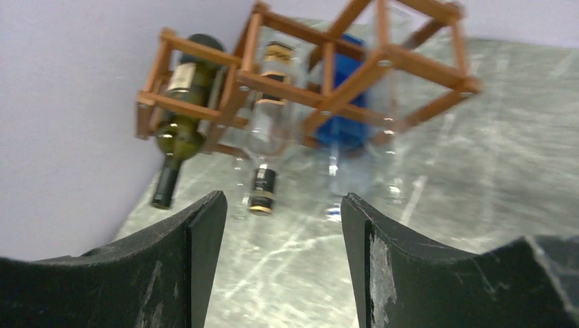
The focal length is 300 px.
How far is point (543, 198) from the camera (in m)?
0.378
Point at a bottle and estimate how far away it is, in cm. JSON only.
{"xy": [179, 138], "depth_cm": 43.2}
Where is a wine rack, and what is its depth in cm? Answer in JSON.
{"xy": [390, 57], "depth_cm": 28.0}
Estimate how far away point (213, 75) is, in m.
0.484
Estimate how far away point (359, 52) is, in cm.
42.1
